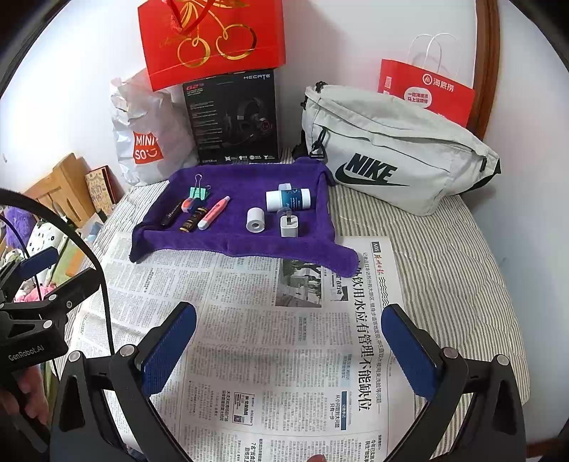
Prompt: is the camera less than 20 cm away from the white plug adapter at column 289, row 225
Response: nope

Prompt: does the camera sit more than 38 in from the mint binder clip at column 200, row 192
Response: nope

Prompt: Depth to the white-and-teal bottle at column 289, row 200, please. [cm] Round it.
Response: about 36 cm

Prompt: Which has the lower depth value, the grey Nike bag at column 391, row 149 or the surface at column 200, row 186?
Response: the grey Nike bag at column 391, row 149

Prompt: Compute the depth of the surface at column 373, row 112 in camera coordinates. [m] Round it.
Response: about 0.34 m

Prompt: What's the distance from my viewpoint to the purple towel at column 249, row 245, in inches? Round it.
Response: about 12 in

